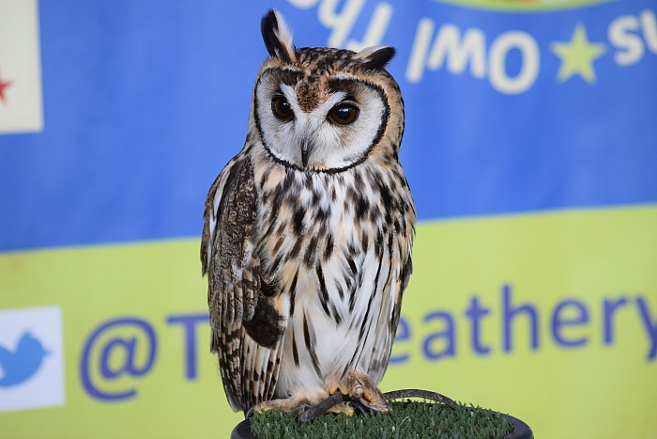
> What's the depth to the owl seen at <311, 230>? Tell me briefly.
947 millimetres from the camera.
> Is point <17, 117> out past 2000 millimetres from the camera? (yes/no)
No.
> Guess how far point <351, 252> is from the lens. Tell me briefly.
Around 952 millimetres.
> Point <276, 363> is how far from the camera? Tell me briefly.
Looks like 975 millimetres.
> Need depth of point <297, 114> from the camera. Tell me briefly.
It's about 904 millimetres away.
